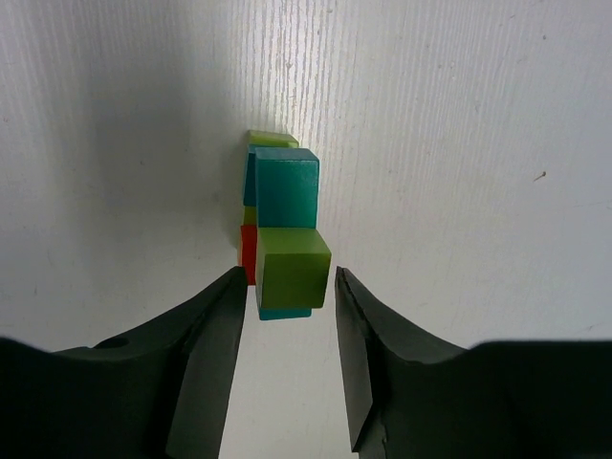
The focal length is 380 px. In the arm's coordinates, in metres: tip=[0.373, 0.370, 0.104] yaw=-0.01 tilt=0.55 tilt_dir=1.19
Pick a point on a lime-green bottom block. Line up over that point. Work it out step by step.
Lime-green bottom block: at (294, 255)
Where the gripper would land: (290, 276)
Gap right in the image ≈ -0.001 m
Gap up in the image ≈ 0.014 m
Image right, in the arm's axes = (cos(yaw), sin(yaw)) = (cos(-0.01), sin(-0.01)) = (1.000, -0.010)
Image up, in the arm's axes = (-sin(yaw), cos(yaw)) = (0.010, 1.000)
Move = gap right * image right + gap up * image up = -0.001 * (1.000, -0.010) + 0.014 * (0.010, 1.000) = (-0.001, 0.014) m
New position = tip + move = (0.373, 0.370) + (-0.001, 0.014) = (0.372, 0.384) m
Distance to move = sqrt((-0.001)^2 + 0.014^2) = 0.014 m
Lined up already (within 0.02 m)? 0.014 < 0.02, so yes
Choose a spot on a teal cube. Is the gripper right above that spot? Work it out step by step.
Teal cube: at (285, 171)
Where the gripper would land: (290, 276)
Gap right in the image ≈ 0.001 m
Gap up in the image ≈ 0.039 m
Image right, in the arm's axes = (cos(yaw), sin(yaw)) = (cos(-0.01), sin(-0.01)) = (1.000, -0.010)
Image up, in the arm's axes = (-sin(yaw), cos(yaw)) = (0.010, 1.000)
Move = gap right * image right + gap up * image up = 0.001 * (1.000, -0.010) + 0.039 * (0.010, 1.000) = (0.001, 0.039) m
New position = tip + move = (0.373, 0.370) + (0.001, 0.039) = (0.374, 0.409) m
Distance to move = sqrt(0.001^2 + 0.039^2) = 0.039 m
Lined up (within 0.02 m)? 0.039 >= 0.02, so no
